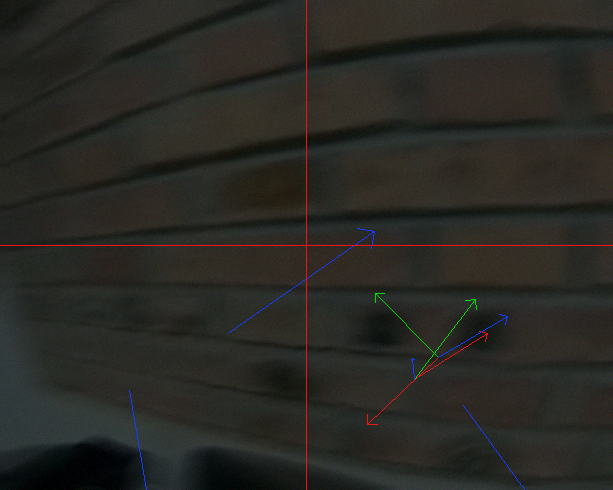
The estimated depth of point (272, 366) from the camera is 33.3 centimetres.
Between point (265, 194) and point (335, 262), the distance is 7.8 centimetres.
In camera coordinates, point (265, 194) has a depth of 29.8 centimetres.
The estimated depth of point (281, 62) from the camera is 27.3 centimetres.
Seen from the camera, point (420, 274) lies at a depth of 29.1 centimetres.
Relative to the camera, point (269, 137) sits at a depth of 28.8 centimetres.
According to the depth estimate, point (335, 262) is 30.1 centimetres from the camera.
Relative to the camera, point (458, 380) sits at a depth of 30.1 centimetres.
